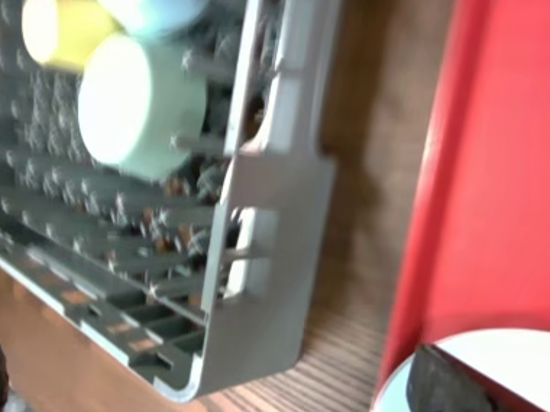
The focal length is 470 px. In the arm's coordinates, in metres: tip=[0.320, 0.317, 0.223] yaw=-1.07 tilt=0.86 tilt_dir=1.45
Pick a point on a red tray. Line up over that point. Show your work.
Red tray: at (540, 245)
Going straight down, the gripper lands at: (492, 265)
Offset right in the image ~ 0.022 m
Offset up in the image ~ 0.014 m
Image right, in the arm's axes = (cos(yaw), sin(yaw)) = (cos(-1.07), sin(-1.07)) = (0.480, -0.877)
Image up, in the arm's axes = (-sin(yaw), cos(yaw)) = (0.877, 0.480)
Move = offset right * image right + offset up * image up = 0.022 * (0.480, -0.877) + 0.014 * (0.877, 0.480) = (0.023, -0.013) m
Goal = tip + move = (0.320, 0.317) + (0.023, -0.013) = (0.343, 0.304) m
Distance to move = sqrt(0.023**2 + (-0.013)**2) = 0.026 m
Lined up before the move (within 0.02 m)? 0.026 >= 0.02, so no
